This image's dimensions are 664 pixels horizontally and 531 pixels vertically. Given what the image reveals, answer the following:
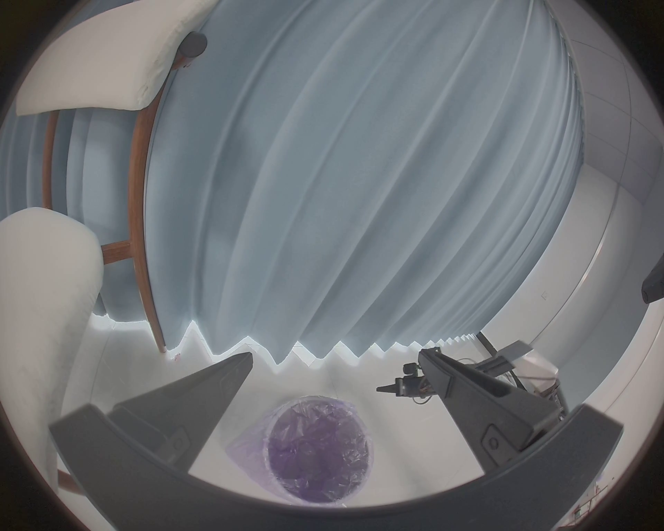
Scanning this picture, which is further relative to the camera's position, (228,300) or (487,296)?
(487,296)

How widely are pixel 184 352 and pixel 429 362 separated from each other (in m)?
0.67

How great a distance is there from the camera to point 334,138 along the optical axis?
1.048 feet

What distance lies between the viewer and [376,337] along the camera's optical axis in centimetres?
70.7

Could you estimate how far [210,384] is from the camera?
56 mm

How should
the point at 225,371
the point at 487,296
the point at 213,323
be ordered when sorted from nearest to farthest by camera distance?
the point at 225,371
the point at 213,323
the point at 487,296

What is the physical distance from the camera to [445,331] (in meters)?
1.11

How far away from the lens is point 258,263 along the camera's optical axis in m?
0.40

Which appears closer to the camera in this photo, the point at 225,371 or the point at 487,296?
the point at 225,371

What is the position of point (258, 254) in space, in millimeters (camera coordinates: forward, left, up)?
(377, 161, 25)

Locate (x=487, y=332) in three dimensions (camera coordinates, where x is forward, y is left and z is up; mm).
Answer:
(1624, -1858, -795)

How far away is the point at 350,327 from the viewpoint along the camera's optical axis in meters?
0.58

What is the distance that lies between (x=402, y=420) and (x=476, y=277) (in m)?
0.78

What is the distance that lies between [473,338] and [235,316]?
236.8 centimetres

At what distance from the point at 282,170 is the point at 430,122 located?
0.934 feet

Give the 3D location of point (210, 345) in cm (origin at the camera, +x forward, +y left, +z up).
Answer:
(45.9, 37.0, -24.5)

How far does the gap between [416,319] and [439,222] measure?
18.52 inches

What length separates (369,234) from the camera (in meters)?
0.48

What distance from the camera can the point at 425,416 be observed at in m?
0.63

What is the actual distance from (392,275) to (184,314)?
0.64 meters

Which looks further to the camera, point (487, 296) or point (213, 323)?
point (487, 296)

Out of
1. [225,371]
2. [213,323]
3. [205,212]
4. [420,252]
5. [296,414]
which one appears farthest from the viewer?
[420,252]

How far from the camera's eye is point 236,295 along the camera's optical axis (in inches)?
15.53
